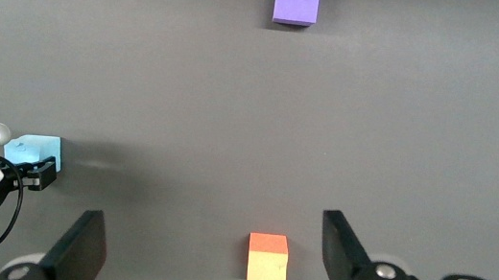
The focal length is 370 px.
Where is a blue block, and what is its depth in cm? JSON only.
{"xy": [27, 149], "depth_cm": 58.4}
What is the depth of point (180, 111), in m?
0.619
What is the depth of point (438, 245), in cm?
60.2
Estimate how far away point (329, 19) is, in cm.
58.6
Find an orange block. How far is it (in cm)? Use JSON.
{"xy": [268, 256], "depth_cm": 56.7}
